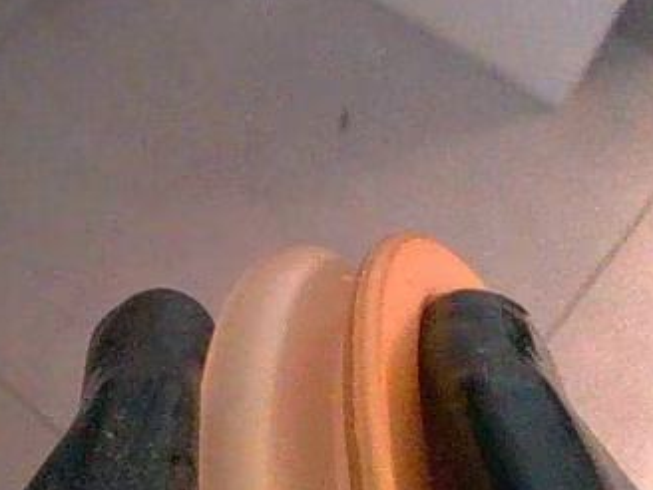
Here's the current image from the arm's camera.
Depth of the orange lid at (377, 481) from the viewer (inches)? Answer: Roughly 3 in.
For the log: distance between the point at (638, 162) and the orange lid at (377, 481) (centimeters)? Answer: roughly 69 cm
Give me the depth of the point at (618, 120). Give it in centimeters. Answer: Depth: 72 cm.
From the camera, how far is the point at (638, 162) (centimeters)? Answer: It's roughly 71 cm from the lens.
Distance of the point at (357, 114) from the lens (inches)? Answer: It's 29 in away.
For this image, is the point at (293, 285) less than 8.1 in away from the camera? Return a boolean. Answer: true
